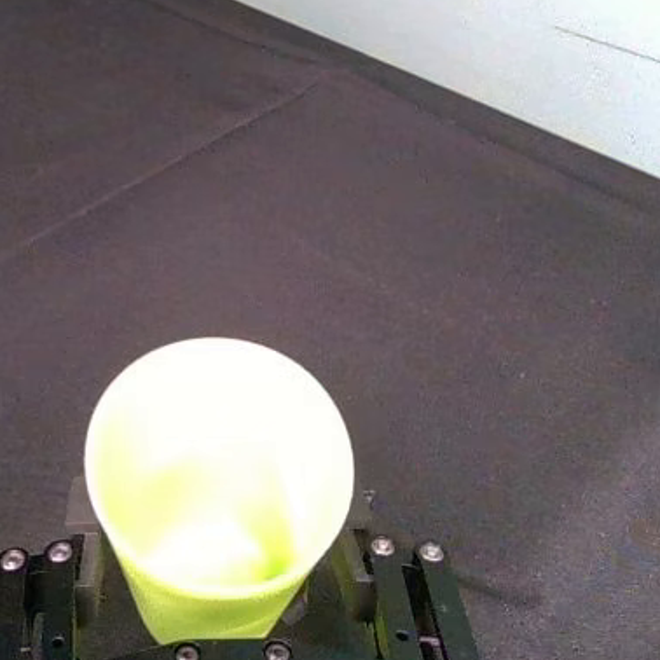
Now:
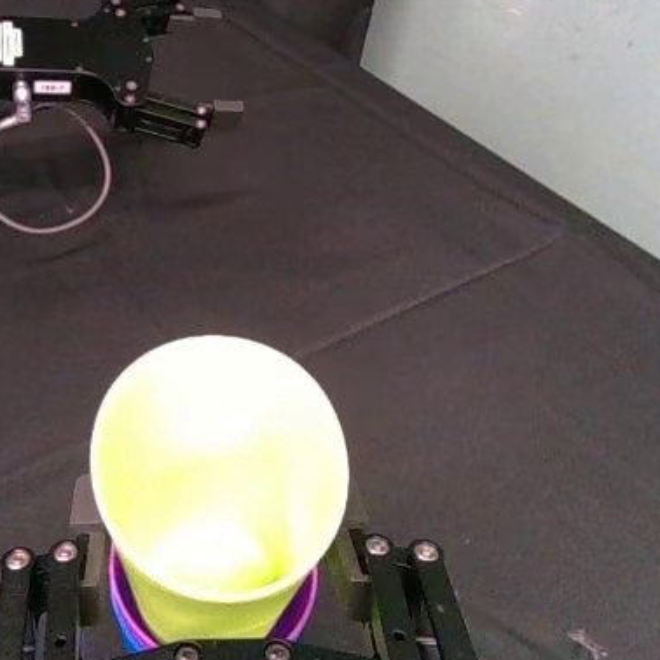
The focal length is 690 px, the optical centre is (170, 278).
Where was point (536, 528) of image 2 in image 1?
hidden
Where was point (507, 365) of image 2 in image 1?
[263, 212]
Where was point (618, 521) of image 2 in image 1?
[385, 348]
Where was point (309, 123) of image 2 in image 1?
[52, 10]
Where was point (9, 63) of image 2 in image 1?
out of view
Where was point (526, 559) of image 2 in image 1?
hidden
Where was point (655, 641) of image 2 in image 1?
[423, 468]
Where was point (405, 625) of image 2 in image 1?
on the gripper
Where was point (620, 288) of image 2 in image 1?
[387, 115]
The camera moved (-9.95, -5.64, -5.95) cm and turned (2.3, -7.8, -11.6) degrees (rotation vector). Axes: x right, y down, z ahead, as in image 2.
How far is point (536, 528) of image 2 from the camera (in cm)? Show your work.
Same point in image 1: hidden, so can't triangulate
Estimated depth: about 32.7 cm
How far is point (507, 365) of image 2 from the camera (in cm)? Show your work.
Same point in image 1: (263, 212)
Lens distortion: small
With the camera's turn undone = (263, 212) rotated by (-2.3, 7.8, 11.6) degrees = (369, 268)
Parallax in x = 369 - 507 = -138 px
Pixels from centre = 369 - 170 = 199 px
Depth = (focal length * move right - pixels from centre * move ahead) / parallax = (690 * (-9.95) - 199 * (-5.95)) / (-138) = (-6865.5 - (-1184.05)) / (-138) = -5681.45 / (-138) = 41.2 cm
